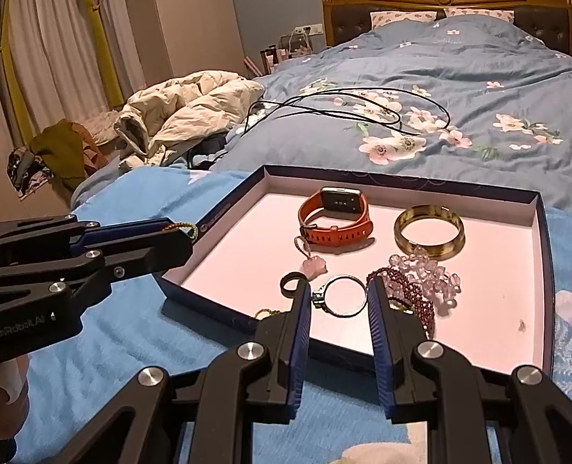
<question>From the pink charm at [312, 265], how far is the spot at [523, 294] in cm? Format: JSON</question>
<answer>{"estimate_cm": 16.6}</answer>
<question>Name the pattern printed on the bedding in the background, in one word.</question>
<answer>Floral</answer>
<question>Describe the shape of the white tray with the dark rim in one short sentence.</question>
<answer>The tray is rectangular with low raised sides.</answer>
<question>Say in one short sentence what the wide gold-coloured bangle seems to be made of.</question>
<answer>It seems to be made of metal.</answer>
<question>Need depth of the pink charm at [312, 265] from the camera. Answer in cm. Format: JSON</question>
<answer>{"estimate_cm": 26.1}</answer>
